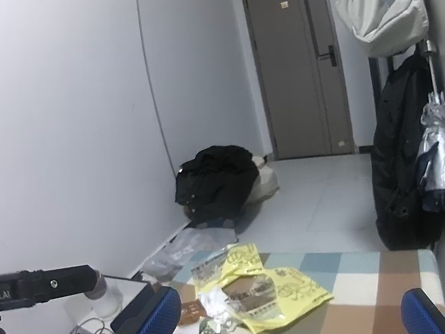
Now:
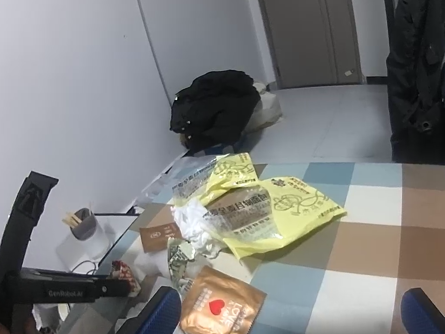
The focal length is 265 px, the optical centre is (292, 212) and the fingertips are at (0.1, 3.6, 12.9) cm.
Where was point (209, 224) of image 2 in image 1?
[229, 306]
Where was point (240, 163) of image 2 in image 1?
[248, 253]
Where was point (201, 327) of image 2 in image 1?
out of view
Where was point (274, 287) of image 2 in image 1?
out of view
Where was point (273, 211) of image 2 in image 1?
[278, 297]
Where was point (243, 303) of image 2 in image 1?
out of view
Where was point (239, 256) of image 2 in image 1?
[255, 332]
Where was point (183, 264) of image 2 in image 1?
out of view
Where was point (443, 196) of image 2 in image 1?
[411, 278]
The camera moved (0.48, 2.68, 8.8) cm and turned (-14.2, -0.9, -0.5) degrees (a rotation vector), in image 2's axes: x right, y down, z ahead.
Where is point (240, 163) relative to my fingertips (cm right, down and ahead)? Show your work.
Same point in image 1: (248, 253)
Lens distortion: too large to triangulate
Depth ≈ 35.5 cm
Right of the camera ≈ -7.2 cm
Down from the camera ≈ -6.7 cm
From the fingertips = (right, down, depth) - fingertips = (-7.2, -6.7, 35.5) - (0.1, 3.6, 12.9) = (-7.3, -10.3, 22.6) cm
Between the fingers? no
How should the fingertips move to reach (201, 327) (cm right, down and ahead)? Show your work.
Same point in image 1: out of view, so can't triangulate
Depth ≈ 18.8 cm
Right of the camera ≈ -7.3 cm
Down from the camera ≈ 9.2 cm
From the fingertips = (right, down, depth) - fingertips = (-7.3, 9.2, 18.8) - (0.1, 3.6, 12.9) = (-7.4, 5.6, 5.9) cm
Between the fingers? no
